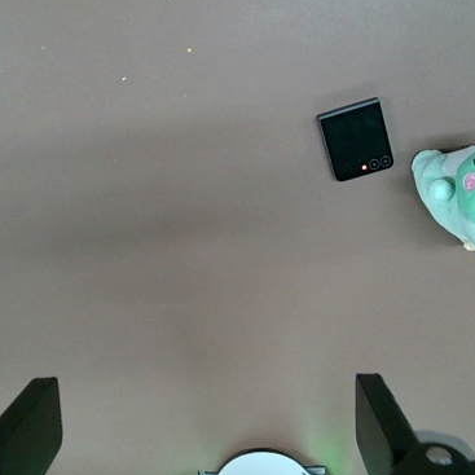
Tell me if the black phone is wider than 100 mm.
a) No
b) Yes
a
